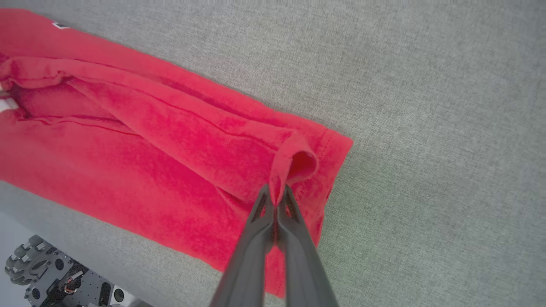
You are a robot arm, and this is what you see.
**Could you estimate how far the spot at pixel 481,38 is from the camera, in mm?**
approx. 134 millimetres

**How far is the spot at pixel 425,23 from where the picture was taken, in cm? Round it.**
approx. 14 centimetres

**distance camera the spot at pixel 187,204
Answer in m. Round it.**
approx. 0.15 metres

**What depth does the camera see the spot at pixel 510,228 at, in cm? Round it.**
approx. 13 centimetres

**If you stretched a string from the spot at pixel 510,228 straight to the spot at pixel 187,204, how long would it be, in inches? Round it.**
approx. 8 inches

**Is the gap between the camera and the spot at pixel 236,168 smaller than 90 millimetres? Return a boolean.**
false

